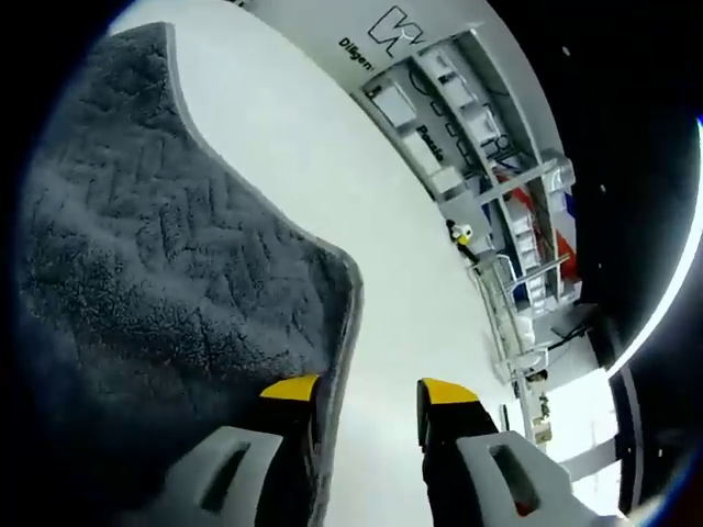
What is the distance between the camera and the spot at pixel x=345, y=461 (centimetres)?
Estimated at 10.6 cm.
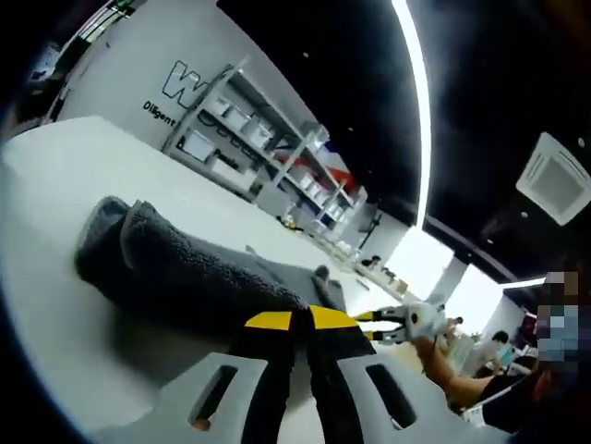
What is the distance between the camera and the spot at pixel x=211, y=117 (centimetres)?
Estimated at 222.0 cm.
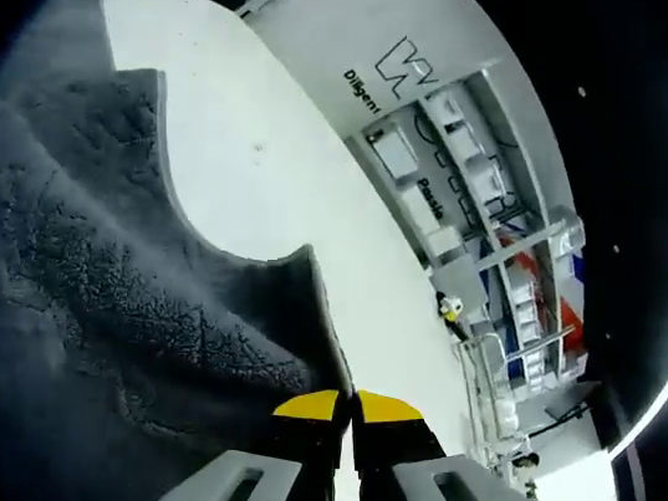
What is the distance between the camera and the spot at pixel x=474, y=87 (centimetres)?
Estimated at 174.0 cm.
